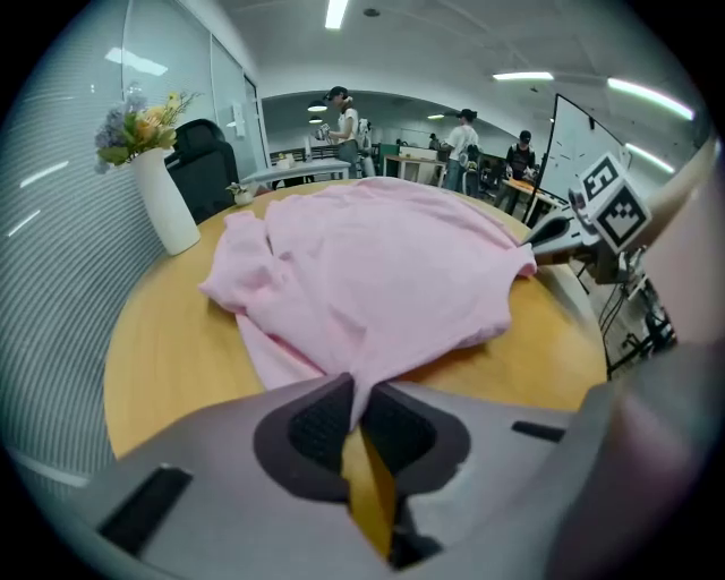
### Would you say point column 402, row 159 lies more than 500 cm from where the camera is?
No.

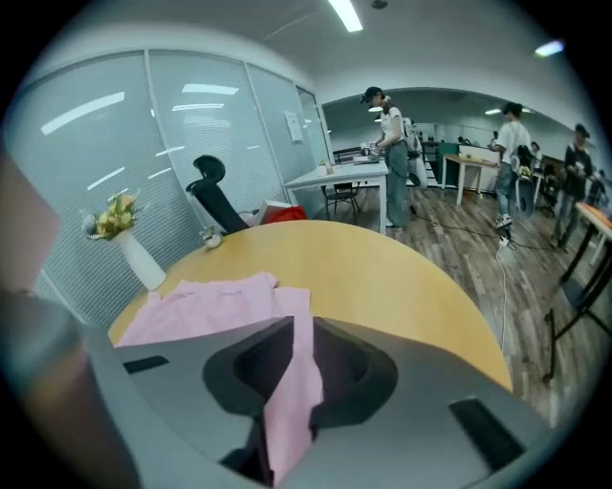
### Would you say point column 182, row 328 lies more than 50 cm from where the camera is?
No.

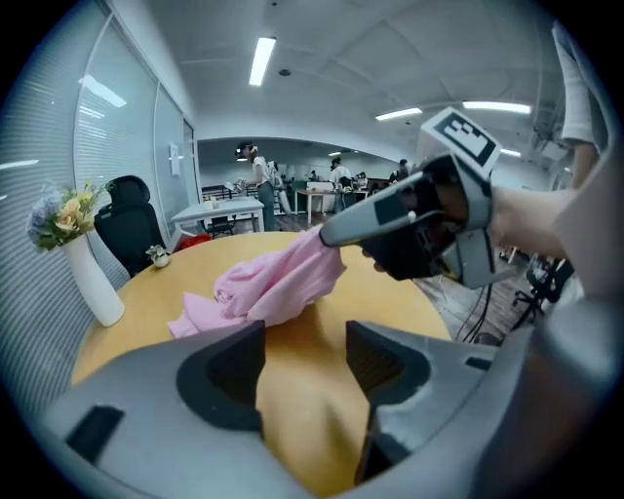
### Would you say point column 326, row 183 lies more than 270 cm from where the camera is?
Yes.

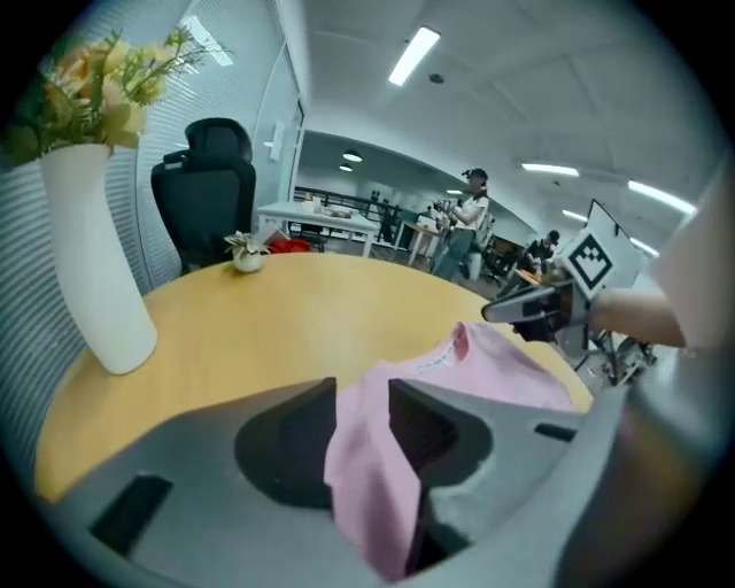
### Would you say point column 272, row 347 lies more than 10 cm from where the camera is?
Yes.

